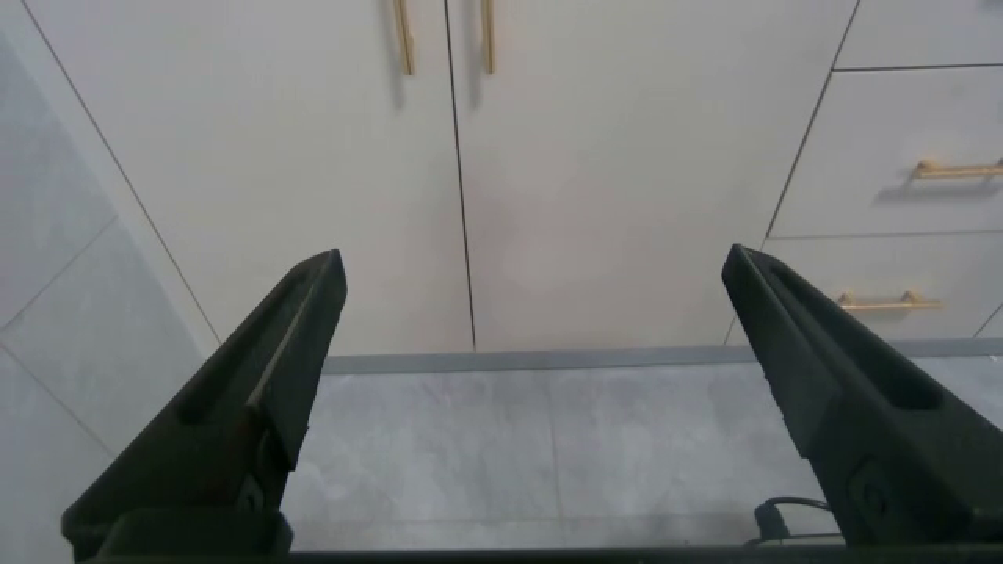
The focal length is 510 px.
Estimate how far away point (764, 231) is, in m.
0.700
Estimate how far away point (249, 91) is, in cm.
53.5
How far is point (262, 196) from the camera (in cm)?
62.4
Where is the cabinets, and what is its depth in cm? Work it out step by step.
Location: (629, 173)
Edge pixels: (126, 177), (912, 177)
Apparent size = 912 − 126 = 786 px
Actual size ≈ 99.1 cm
Depth = focal length × actual size ÷ apparent size = 510 × 99.1 ÷ 786 = 64.3 cm
